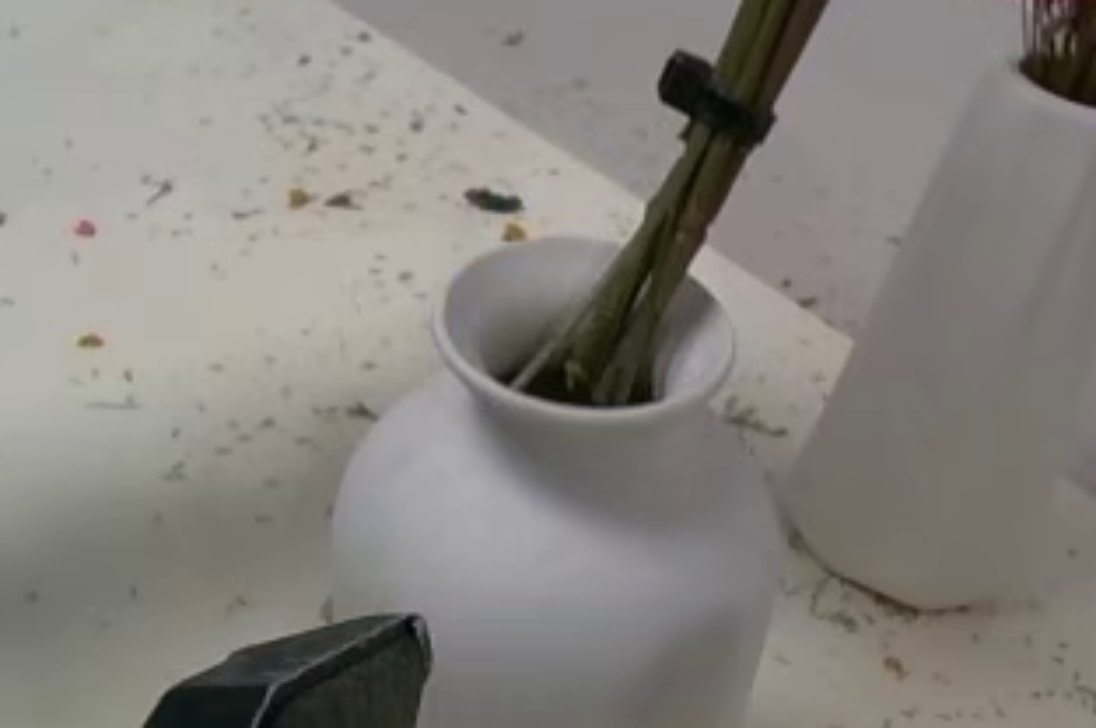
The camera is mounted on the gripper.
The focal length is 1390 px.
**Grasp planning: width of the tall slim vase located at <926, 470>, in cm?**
6.0 cm

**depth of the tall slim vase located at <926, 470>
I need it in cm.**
36.5 cm

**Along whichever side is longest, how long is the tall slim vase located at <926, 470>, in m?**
0.140 m

